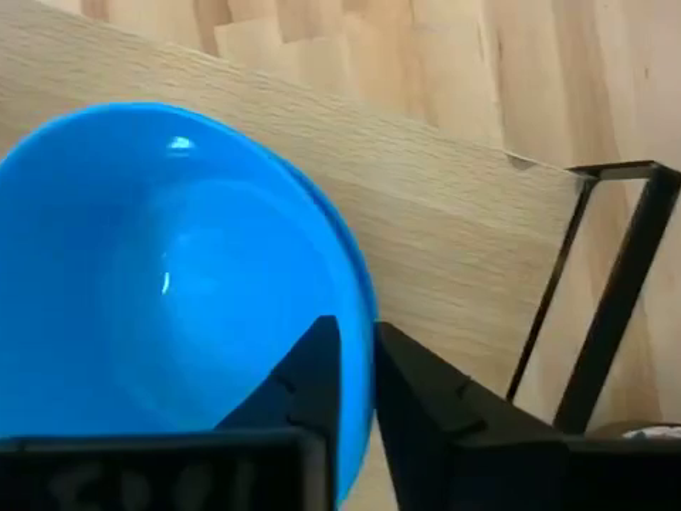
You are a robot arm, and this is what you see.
Query: What side-to-side motion aligns the claw with the bright blue mini bowl at (144, 284)?
Result: left: 7.3 cm
Query: Project the fingertip-to-bright blue mini bowl at (144, 284) vector onto the approach axis: how long is it?
Result: ~5.5 cm
